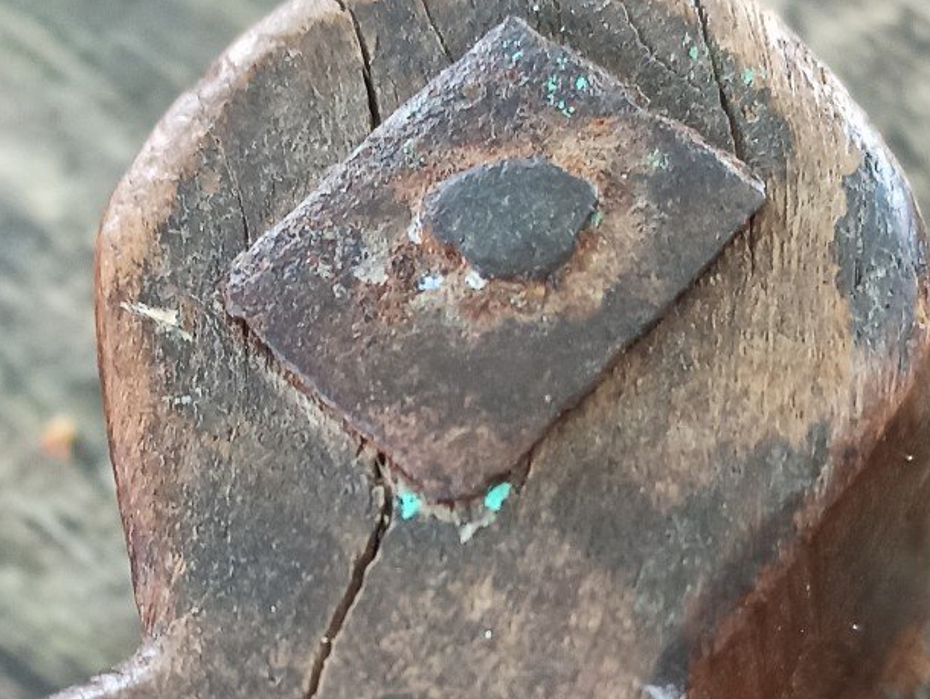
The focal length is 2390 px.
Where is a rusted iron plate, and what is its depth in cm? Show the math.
Pixel: (488, 257)
Edges: (305, 385), (679, 124)
Size in pixels = sqrt((679 - 305)^2 + (385 - 124)^2) = 456 px
Physical size: about 2.3 cm
Depth = focal length * physical size / size in pixels = 2390 * 2.3 / 456 = 12.1 cm
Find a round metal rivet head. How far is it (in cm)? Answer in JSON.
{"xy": [513, 215], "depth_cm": 12.1}
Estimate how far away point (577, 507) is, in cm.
12.1
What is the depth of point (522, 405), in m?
0.12
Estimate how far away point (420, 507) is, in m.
0.12
